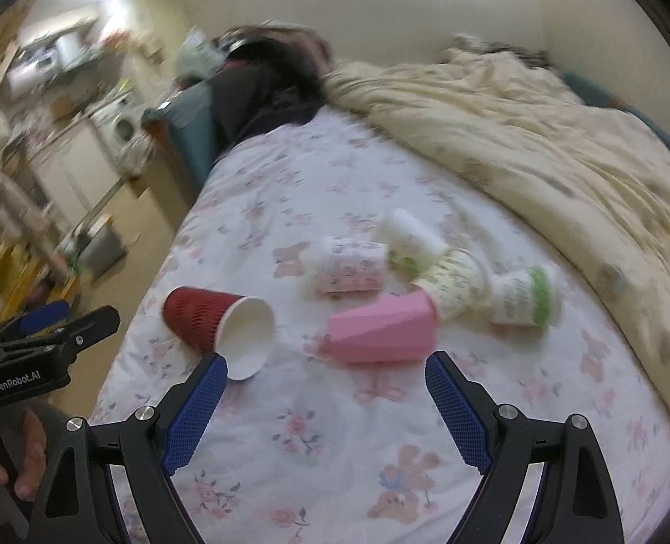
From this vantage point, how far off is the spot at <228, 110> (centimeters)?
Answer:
57.7 cm
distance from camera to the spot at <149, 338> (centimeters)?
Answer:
29.7 cm
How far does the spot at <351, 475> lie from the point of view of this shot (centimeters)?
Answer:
20.2 cm
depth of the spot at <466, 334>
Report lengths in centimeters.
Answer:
28.4 cm
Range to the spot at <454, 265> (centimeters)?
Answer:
27.5 cm
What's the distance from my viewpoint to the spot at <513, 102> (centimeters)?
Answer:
59.7 cm
